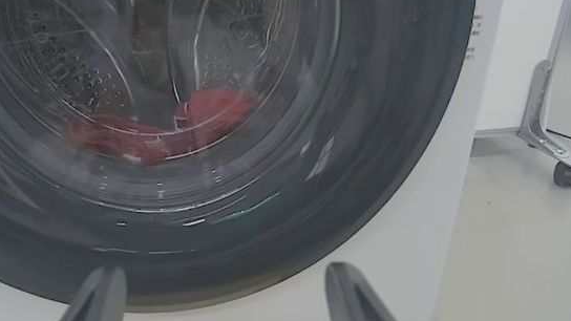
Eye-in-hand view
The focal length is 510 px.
Give me the range from the camera to the spot at pixel x=107, y=173.
Answer: about 41.3 centimeters
How much distance separates the camera from the spot at pixel x=107, y=199?
Answer: about 41.8 centimeters
Tell me the distance between the camera and the spot at pixel x=213, y=123.
Answer: about 47.1 centimeters
I'd like the distance from the camera to the spot at pixel x=196, y=271.
Answer: about 41.8 centimeters
